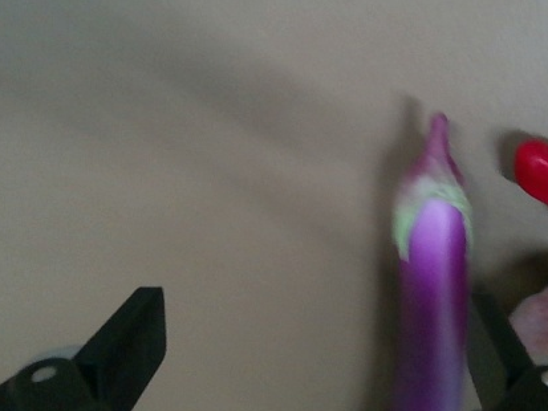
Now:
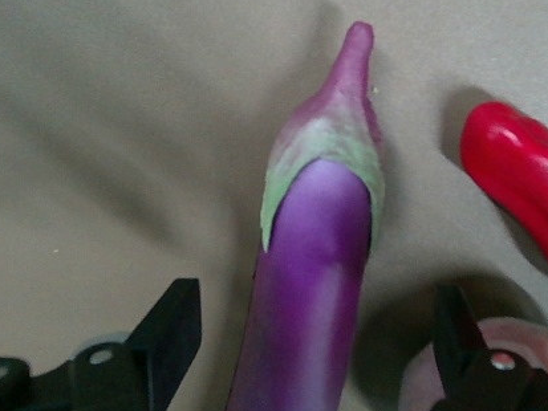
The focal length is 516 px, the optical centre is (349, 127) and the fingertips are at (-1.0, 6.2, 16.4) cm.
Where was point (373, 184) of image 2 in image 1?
[464, 209]
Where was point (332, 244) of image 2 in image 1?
[446, 251]
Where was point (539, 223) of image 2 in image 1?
out of view
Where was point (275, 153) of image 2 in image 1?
[397, 198]
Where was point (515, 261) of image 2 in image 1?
out of view
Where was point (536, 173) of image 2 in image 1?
out of view
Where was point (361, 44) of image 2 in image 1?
[440, 126]
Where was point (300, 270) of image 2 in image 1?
[429, 269]
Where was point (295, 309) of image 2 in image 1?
[430, 294]
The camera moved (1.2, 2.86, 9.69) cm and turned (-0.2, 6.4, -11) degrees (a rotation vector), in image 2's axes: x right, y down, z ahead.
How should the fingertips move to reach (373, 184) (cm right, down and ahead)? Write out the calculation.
In image 1: (464, 209)
Lens distortion: small
Without the rotation = (464, 209) rotated by (0.2, -6.4, 11) degrees = (388, 220)
Disparity in y = 220 - 184 = 36 px
Pixels from centre = 220 - 127 = 93 px
Depth = (focal length × move down - pixels from centre × move ahead) / disparity = (516 × 2.86 - 93 × 9.69) / 36 = (1475.76 - 901.17) / 36 = 574.59 / 36 = 16.0 cm
Right of the camera = (x - centre x) × depth / focal length = (373 - 349) × 16.0 / 516 = 0.7 cm
Down from the camera = (y - centre y) × depth / focal length = (184 - 127) × 16.0 / 516 = 1.8 cm
Offset = (right, down, depth) - fingertips = (0.7, 1.8, 16.0) - (-1.0, 6.2, 16.4) = (1.7, -4.4, -0.4) cm
Between the fingers? no
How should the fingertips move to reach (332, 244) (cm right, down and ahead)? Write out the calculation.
In image 1: (446, 251)
Lens distortion: small
Without the rotation = (446, 251) rotated by (0.2, -6.4, 11) degrees = (363, 258)
Disparity in x = 363 - 332 = 31 px
Pixels from centre = 363 - 349 = 14 px
Depth = (focal length × move right - pixels from centre × move ahead) / disparity = (516 × 1.2 - 14 × 9.69) / 31 = (619.2 - 135.66) / 31 = 483.54 / 31 = 15.6 cm
Right of the camera = (x - centre x) × depth / focal length = (332 - 349) × 15.6 / 516 = -0.5 cm
Down from the camera = (y - centre y) × depth / focal length = (244 - 127) × 15.6 / 516 = 3.5 cm
Offset = (right, down, depth) - fingertips = (-0.5, 3.5, 15.6) - (-1.0, 6.2, 16.4) = (0.5, -2.7, -0.8) cm
Between the fingers? no
